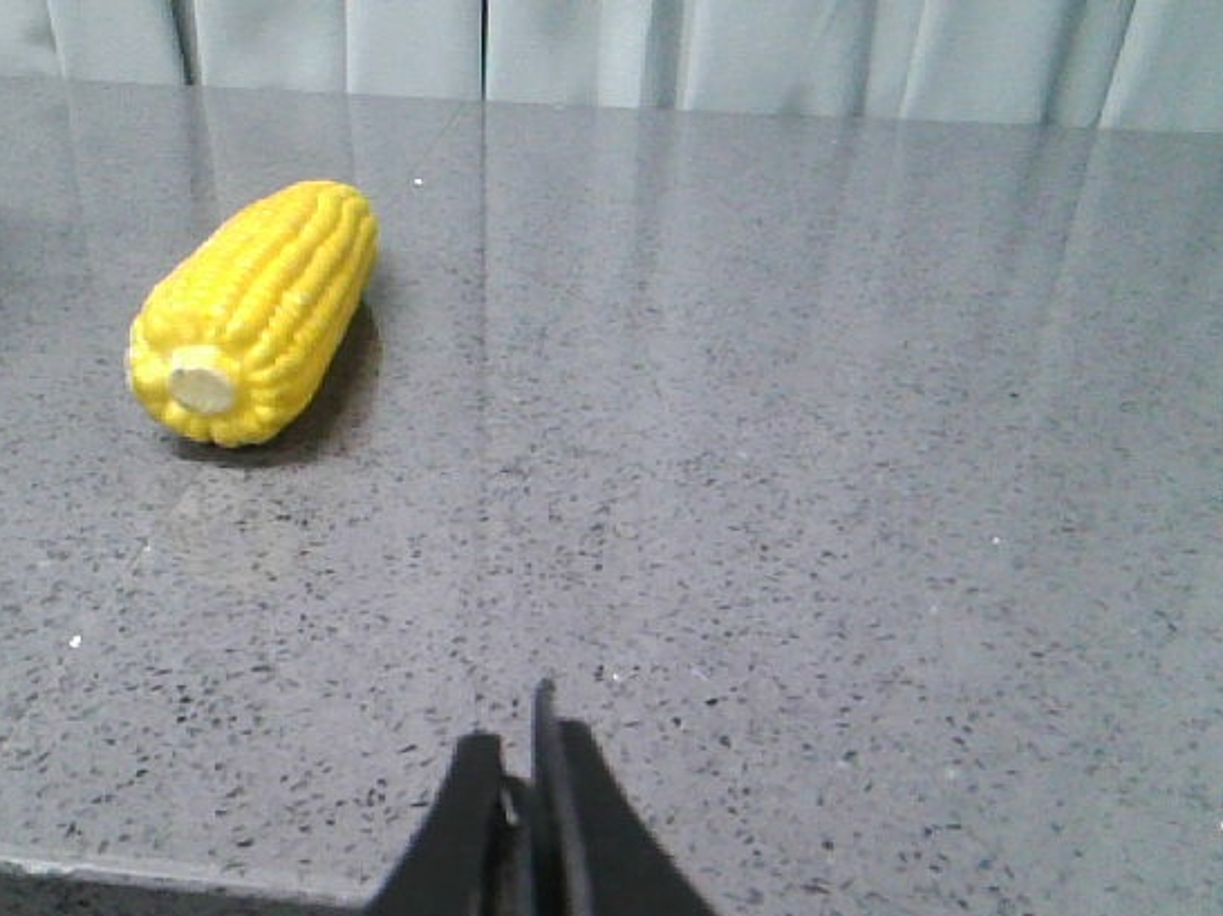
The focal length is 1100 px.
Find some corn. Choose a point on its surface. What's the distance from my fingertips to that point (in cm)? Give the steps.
Where the fingertips would meet: at (534, 814), depth ≈ 11.7 cm
Corn: at (256, 310), depth ≈ 28.9 cm
Forward = object depth - fingertip depth = 28.9 - 11.7 = 17.2 cm
Right of the fingertips ≈ -6.8 cm
Down from the fingertips ≈ -8.5 cm
Total distance = √(forward² + right² + down²) = √(17.2² + (-6.8)² + (-8.5)²) = 20.4 cm
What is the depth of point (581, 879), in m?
0.083
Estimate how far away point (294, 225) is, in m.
0.340
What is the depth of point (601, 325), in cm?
39.8
